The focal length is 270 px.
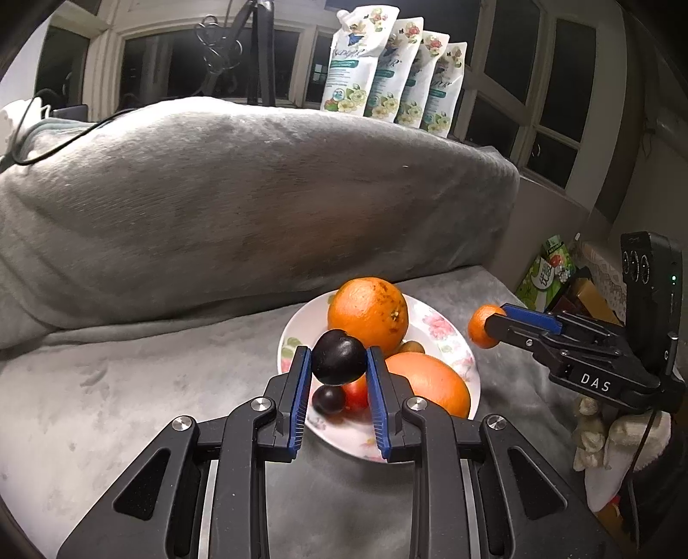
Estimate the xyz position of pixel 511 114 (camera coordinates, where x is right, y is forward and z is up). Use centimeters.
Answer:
(109.7, 115.2, 109.4)

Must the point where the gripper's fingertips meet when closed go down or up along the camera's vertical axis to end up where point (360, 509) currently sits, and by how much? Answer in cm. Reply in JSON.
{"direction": "down", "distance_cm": 12.1}

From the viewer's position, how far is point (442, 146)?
25.0cm

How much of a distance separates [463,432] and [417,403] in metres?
0.019

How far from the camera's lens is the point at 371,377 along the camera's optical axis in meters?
0.103

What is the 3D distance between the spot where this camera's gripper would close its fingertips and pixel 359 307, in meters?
0.083

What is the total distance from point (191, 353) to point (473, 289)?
1.236 feet

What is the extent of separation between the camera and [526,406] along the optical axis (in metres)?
0.207

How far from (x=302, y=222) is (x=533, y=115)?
2060 mm

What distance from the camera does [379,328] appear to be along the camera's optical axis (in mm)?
207

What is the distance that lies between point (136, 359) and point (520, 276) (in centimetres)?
84.2

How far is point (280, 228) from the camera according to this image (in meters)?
0.212

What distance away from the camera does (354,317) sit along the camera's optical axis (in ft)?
0.686

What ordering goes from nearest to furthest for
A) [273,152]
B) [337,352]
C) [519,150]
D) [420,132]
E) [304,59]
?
[337,352]
[273,152]
[420,132]
[304,59]
[519,150]

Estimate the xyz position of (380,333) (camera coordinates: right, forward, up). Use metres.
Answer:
(0.033, 0.208, -0.038)

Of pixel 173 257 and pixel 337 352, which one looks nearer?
pixel 337 352

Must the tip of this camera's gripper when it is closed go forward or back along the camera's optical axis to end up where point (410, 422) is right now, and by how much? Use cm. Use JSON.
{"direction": "back", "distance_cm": 5.7}

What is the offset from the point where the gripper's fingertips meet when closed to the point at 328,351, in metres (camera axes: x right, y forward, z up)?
(-0.004, -0.016, 0.006)

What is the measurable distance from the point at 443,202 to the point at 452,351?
17.9cm

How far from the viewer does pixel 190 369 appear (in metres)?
0.198

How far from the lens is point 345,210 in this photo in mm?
237

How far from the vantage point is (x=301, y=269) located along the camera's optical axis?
25.7cm

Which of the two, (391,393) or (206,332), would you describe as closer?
(391,393)

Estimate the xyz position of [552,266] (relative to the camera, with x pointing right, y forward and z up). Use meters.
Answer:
(0.597, 0.561, 0.055)

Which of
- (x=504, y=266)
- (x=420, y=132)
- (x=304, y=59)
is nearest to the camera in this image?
(x=420, y=132)

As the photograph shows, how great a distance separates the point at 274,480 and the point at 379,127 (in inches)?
11.89

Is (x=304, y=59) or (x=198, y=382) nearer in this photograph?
(x=198, y=382)
